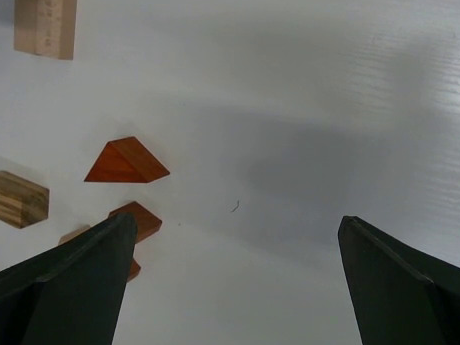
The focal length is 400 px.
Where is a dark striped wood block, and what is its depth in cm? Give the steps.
Position in the image: (6, 196)
Opposite edges: (1, 220), (19, 177)
Size in pixels = √((19 - 1)² + (220 - 177)²) = 47 px
Physical size ≈ 3.9 cm
Depth = focal length · physical size / size in pixels = 400 · 3.9 / 47 = 33.2 cm
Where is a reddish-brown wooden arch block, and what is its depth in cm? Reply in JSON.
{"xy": [126, 161], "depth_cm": 27.0}
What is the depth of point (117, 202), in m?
0.318
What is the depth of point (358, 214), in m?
0.243
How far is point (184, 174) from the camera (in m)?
0.287
